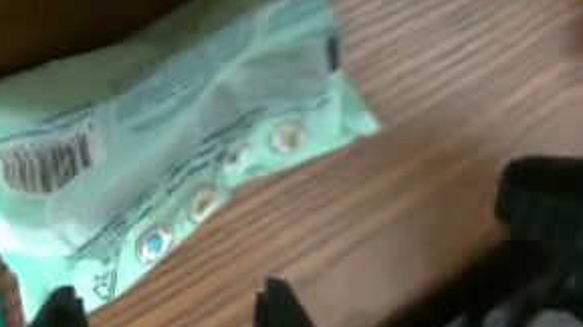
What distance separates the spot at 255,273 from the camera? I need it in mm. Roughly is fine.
around 269 mm

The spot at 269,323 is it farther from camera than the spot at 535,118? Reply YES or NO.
NO

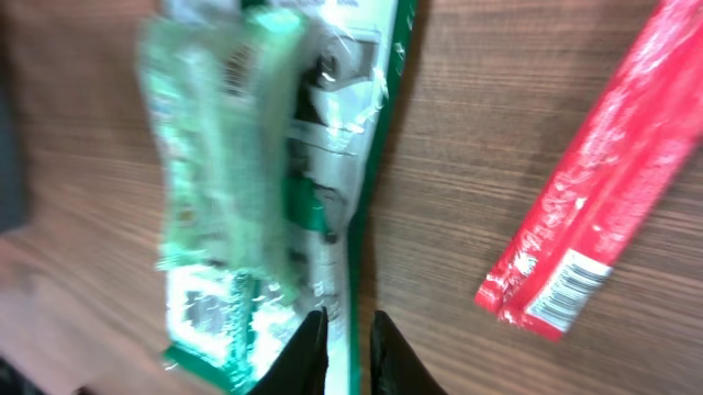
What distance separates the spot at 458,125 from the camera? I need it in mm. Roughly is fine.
around 136 mm

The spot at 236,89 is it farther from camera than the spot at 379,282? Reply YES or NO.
NO

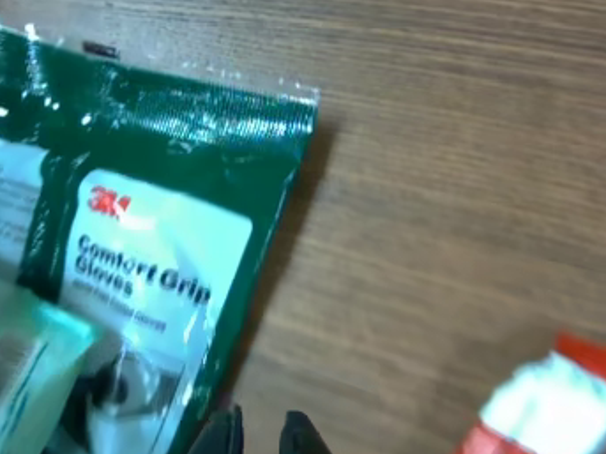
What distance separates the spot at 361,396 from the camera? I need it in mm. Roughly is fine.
around 172 mm

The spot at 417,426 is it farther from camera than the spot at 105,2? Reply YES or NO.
NO

